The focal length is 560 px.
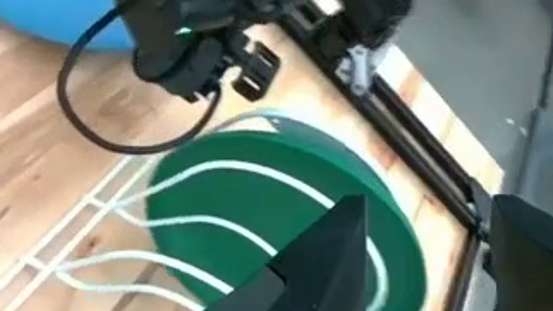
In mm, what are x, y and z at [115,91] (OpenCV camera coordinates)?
(-159, -65, 597)

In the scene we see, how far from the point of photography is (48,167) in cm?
53.5

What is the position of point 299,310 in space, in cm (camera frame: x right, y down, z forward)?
(0.3, 1.7, 6.3)

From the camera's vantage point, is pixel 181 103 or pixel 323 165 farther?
pixel 181 103

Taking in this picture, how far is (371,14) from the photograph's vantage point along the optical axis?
655 mm

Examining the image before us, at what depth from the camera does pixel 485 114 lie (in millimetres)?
2603

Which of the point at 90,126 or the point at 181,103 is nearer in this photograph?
the point at 90,126

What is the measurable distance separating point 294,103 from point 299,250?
25.98 inches

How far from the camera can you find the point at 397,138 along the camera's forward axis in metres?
0.812

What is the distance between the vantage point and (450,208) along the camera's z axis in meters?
0.846

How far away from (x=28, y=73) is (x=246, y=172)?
0.258 metres

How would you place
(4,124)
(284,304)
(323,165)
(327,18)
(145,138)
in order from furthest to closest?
1. (327,18)
2. (145,138)
3. (4,124)
4. (323,165)
5. (284,304)

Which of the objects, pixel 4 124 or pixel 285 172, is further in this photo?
pixel 4 124

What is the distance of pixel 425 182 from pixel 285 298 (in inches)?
31.53

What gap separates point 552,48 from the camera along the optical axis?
131.82 inches

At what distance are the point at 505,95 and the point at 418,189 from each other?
2.229 metres

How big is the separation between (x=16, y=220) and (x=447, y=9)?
2.621 m

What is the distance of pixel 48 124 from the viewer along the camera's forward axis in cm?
54.8

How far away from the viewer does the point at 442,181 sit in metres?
0.836

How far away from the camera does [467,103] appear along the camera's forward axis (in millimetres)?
2544

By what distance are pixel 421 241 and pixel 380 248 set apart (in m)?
0.409

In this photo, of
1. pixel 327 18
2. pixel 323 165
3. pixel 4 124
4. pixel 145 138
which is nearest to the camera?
pixel 323 165

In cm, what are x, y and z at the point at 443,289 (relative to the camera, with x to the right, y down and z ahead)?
(24.0, 19.3, 78.0)
